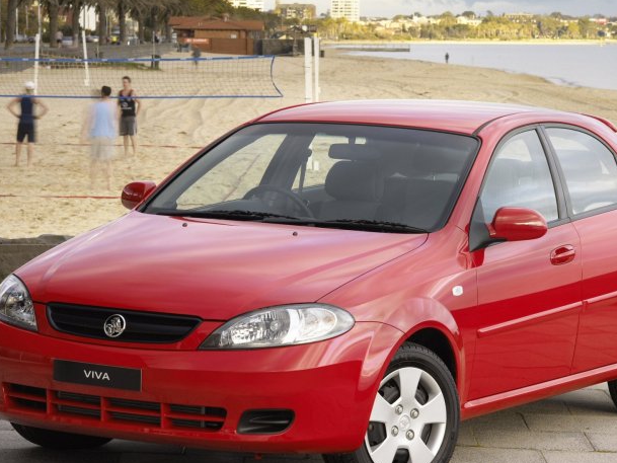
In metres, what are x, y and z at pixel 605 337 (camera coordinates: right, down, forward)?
(1.42, 0.51, 6.68)

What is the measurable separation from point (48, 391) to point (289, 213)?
1.37 m

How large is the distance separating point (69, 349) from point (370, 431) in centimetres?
117

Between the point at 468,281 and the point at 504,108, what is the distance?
1441 millimetres

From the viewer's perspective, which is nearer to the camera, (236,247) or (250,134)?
(236,247)

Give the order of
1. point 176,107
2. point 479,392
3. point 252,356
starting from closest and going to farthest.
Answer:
1. point 252,356
2. point 479,392
3. point 176,107

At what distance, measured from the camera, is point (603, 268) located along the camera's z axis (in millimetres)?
6610

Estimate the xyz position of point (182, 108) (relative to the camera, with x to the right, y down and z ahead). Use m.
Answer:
(-3.70, -3.61, 41.31)

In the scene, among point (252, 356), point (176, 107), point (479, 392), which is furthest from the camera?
point (176, 107)

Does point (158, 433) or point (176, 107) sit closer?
point (158, 433)

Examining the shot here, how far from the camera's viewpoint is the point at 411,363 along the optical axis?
17.5 ft

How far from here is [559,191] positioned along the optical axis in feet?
21.6

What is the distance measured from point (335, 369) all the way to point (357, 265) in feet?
1.64

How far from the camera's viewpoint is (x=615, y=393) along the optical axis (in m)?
7.15

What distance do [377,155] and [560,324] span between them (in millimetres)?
1129

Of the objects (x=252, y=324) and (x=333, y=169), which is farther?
(x=333, y=169)

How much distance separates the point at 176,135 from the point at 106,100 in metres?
10.9

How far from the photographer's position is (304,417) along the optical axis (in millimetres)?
5010

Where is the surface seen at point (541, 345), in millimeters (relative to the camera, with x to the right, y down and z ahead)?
(1036, 509, 6215)

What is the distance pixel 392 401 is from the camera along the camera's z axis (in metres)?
5.36

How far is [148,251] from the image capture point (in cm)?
555

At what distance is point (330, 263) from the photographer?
17.5 ft

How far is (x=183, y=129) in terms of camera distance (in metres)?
34.4
